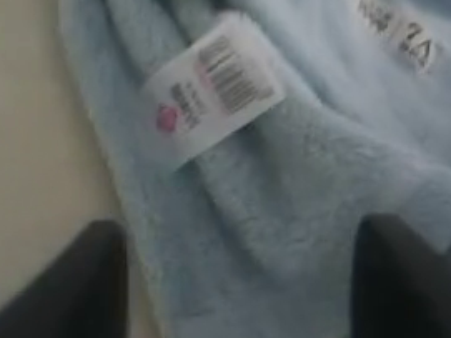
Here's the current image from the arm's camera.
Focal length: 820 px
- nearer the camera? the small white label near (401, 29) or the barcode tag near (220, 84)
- The barcode tag.
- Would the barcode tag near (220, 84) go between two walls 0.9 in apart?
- No.
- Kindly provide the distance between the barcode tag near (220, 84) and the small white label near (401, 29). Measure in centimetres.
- 10.5 cm.
